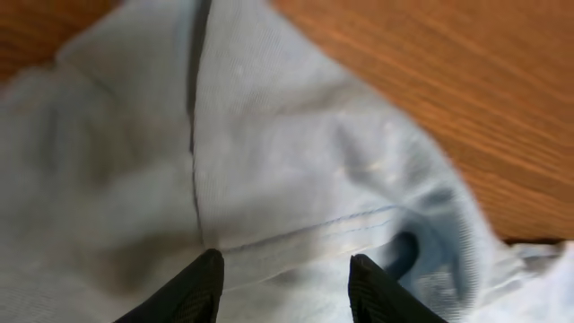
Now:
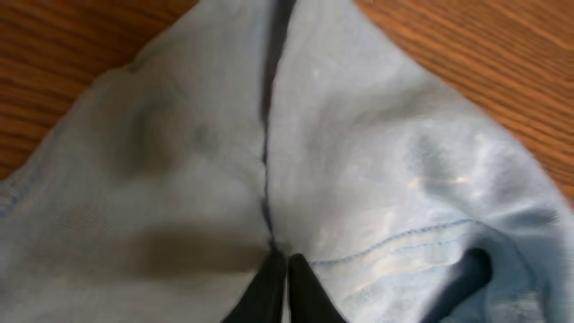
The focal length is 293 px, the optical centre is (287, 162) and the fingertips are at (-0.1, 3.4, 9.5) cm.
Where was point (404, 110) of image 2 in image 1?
[320, 103]
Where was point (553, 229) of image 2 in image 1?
[453, 204]
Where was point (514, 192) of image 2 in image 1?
[421, 175]
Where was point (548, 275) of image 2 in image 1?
[454, 247]
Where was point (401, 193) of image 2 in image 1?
[326, 182]
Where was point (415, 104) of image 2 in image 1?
[331, 97]
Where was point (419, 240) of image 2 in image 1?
[347, 226]
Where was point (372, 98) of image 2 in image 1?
[293, 92]
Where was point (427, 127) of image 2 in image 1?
[341, 118]
